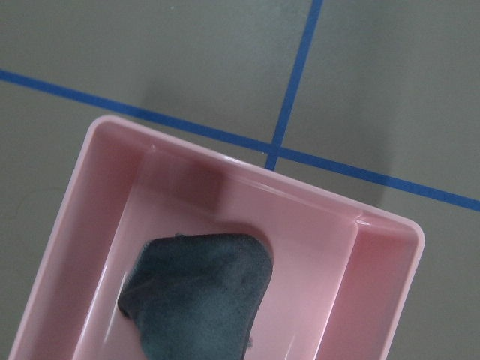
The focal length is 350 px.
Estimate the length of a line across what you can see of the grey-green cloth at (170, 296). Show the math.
Real size ≈ 13.4 cm
Endpoints: (119, 296), (262, 296)
Size in the image = 262 − 119 = 143 px
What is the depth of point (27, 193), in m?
0.35
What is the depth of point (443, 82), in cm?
34.2
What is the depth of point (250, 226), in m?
0.34
